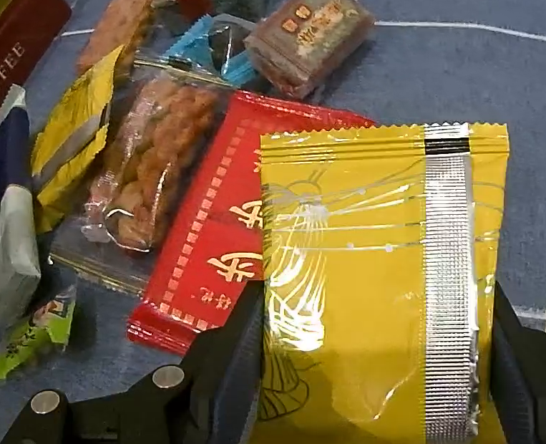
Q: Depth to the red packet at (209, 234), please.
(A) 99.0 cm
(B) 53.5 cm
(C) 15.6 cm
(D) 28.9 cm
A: (C) 15.6 cm
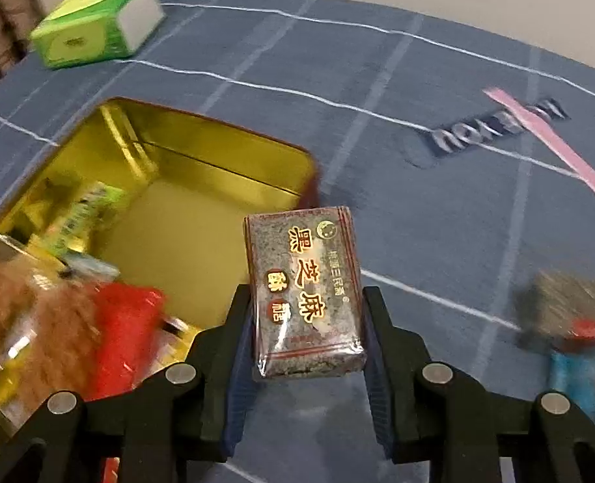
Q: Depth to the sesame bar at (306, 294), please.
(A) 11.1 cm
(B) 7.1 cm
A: (A) 11.1 cm
